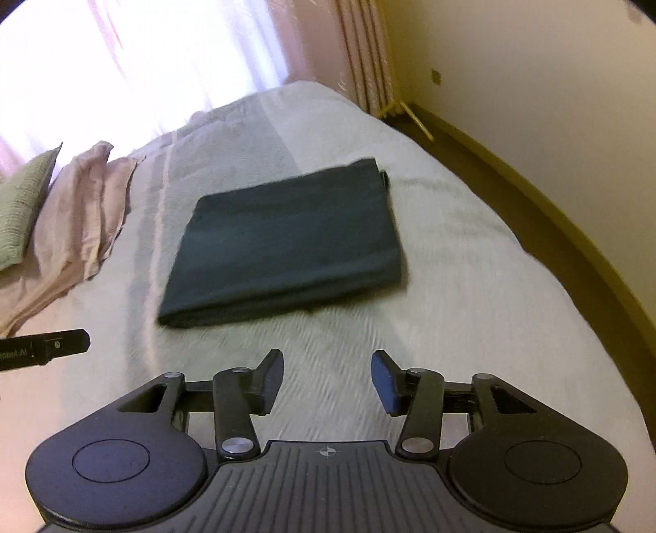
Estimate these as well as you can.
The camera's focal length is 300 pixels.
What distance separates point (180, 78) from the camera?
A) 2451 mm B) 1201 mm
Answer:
B
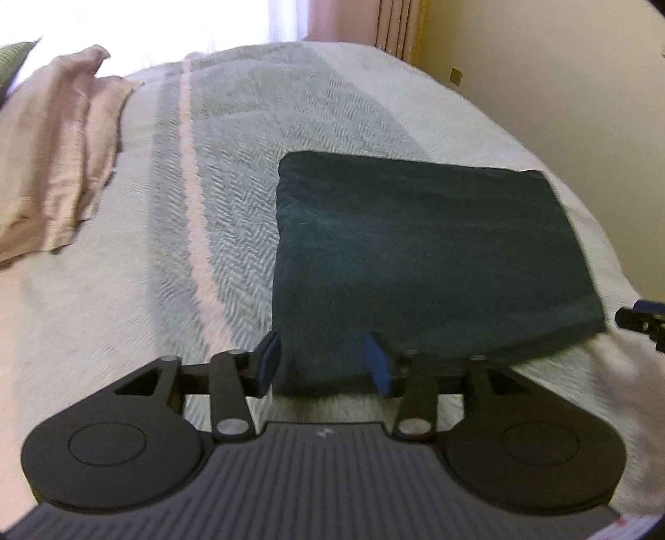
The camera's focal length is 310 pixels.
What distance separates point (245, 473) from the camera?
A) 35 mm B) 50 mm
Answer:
B
